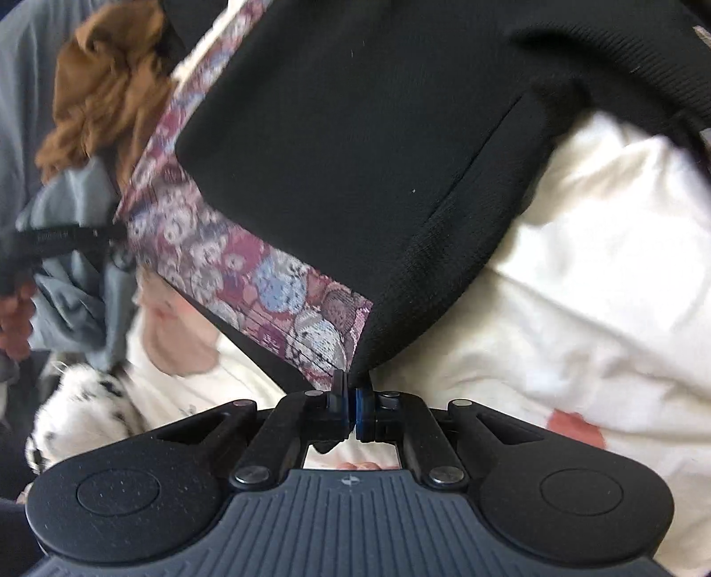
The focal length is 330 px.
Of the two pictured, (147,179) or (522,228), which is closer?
(522,228)

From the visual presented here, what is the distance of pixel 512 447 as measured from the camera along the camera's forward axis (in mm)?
61

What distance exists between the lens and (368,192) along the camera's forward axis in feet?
0.551

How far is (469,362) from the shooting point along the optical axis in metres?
0.147

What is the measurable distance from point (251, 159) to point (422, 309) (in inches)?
6.29

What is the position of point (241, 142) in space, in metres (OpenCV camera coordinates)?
(-0.081, -0.113, 0.208)

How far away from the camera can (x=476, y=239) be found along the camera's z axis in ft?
0.441

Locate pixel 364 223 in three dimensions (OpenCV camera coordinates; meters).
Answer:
(0.006, -0.039, 0.169)

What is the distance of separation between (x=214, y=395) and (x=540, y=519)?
0.257 metres

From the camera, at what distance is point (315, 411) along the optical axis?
93mm

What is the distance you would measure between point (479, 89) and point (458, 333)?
13.0 centimetres

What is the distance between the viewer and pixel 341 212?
6.93 inches

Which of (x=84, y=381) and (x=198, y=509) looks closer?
(x=198, y=509)

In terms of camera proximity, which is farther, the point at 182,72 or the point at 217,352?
the point at 182,72

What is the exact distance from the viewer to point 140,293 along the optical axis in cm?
33.0

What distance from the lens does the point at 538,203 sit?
0.128 meters

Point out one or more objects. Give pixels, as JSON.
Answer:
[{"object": "printed band", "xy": [249, 275]}]

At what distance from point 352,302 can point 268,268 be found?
64 millimetres
